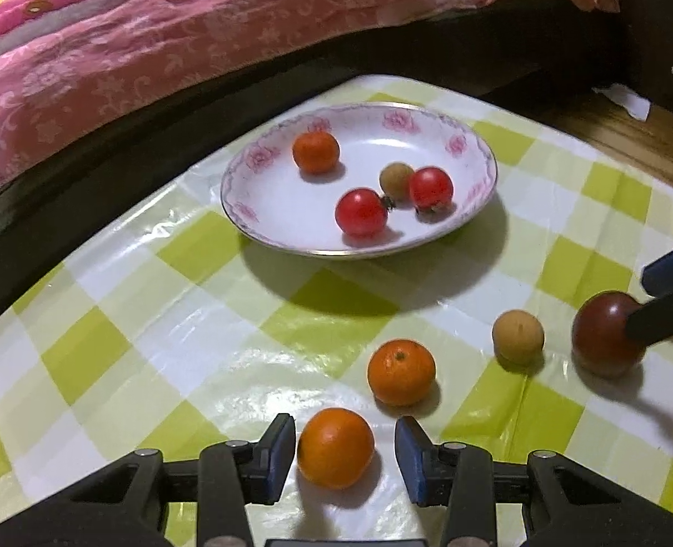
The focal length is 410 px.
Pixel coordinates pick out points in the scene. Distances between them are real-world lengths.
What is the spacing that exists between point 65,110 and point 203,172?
13.2 centimetres

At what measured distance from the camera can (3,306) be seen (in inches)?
10.15

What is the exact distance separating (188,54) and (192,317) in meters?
0.233

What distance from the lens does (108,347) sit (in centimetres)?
22.3

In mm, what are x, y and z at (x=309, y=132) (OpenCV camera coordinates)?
(-22, -117, 325)

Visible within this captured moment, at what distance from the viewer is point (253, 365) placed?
0.206 m

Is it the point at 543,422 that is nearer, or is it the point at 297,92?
the point at 543,422

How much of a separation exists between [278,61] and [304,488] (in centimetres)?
37.1

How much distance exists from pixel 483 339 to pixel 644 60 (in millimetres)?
1425

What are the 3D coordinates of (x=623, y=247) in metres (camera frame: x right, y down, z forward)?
(0.192, -0.024, 0.229)

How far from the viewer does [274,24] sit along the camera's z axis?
34.9 centimetres

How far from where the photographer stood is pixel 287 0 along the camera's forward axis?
1.126ft

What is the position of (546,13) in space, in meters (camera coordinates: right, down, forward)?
(0.435, -0.577, 0.674)

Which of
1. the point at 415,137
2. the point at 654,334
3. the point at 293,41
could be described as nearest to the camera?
the point at 654,334

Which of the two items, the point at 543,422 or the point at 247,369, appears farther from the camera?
the point at 247,369

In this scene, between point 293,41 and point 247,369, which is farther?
point 293,41

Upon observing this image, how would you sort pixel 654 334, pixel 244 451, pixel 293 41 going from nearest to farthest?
pixel 244 451
pixel 654 334
pixel 293 41

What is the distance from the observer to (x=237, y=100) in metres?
0.352

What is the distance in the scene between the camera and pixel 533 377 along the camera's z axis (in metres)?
0.181

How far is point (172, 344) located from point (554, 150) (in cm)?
32.8

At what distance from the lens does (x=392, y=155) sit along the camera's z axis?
310 mm

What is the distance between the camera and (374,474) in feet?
0.521

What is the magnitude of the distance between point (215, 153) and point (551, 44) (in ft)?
2.704
